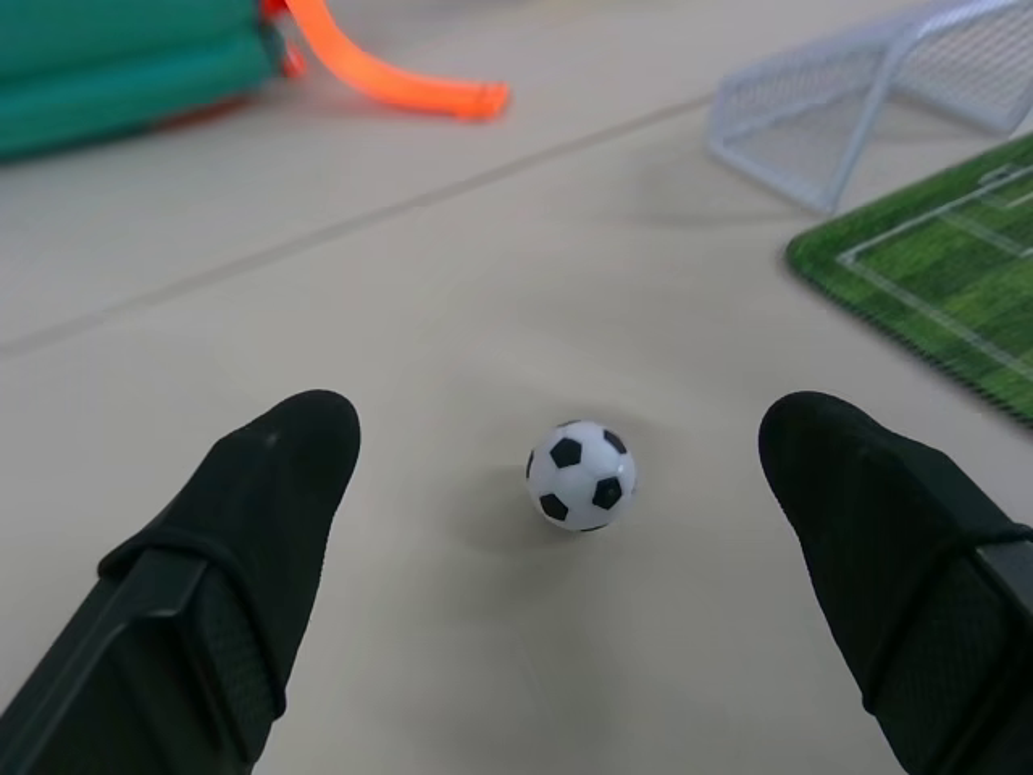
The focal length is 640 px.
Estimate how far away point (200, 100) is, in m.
0.268
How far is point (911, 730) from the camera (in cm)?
6.6
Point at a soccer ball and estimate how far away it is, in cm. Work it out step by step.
Pixel: (580, 475)
Edges: (543, 513), (618, 438)
Size in the image = √((618 − 543)² + (513 − 438)²) = 106 px
Physical size ≈ 2.3 cm
Distance from the camera = focal length × physical size ÷ size in the image = 640 × 2.3 ÷ 106 = 13.9 cm
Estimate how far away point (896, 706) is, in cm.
6.9
